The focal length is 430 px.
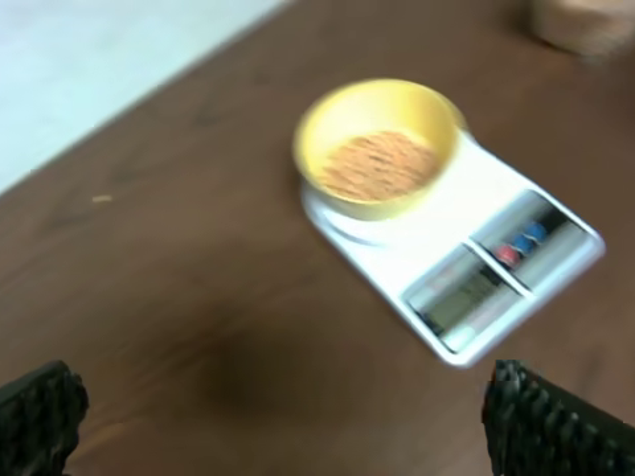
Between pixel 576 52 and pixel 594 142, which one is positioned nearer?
pixel 594 142

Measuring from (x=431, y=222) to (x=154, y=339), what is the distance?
248mm

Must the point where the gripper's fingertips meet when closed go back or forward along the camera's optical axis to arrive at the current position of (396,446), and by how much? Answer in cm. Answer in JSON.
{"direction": "forward", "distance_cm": 19.4}

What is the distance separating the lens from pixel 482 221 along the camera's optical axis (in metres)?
0.342

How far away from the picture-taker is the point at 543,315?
1.049 ft

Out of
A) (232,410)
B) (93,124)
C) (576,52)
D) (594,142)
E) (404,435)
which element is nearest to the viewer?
(404,435)

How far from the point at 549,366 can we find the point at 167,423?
27.6cm

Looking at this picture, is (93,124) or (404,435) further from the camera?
(93,124)

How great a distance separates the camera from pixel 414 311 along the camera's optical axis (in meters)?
0.315

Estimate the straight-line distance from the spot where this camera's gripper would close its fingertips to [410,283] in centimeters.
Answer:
24.2

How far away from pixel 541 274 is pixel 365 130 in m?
0.178

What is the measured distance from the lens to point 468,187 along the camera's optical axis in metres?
0.358

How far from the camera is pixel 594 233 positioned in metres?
0.331

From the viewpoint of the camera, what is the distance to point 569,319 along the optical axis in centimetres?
31.6

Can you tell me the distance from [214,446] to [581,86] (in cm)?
45.8

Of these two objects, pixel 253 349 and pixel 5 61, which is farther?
pixel 5 61

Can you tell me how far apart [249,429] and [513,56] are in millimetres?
445

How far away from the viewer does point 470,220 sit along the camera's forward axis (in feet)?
1.127

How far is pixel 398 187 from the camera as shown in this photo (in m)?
0.335

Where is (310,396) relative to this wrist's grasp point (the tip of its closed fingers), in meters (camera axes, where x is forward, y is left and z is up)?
(0.218, -0.002, -0.081)

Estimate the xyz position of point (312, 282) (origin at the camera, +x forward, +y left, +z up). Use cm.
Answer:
(36.0, 0.4, -3.7)

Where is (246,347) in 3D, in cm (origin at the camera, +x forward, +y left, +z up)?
(33.9, 5.7, -8.7)

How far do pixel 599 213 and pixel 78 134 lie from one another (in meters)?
0.547

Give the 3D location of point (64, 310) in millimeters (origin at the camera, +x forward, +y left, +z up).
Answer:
(383, 236, -67)

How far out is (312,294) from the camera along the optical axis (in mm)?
355

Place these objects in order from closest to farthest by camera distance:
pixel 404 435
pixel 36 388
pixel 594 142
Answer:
pixel 36 388, pixel 404 435, pixel 594 142

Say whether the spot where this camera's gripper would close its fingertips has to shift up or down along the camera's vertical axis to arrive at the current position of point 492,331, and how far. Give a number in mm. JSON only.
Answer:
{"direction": "down", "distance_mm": 31}
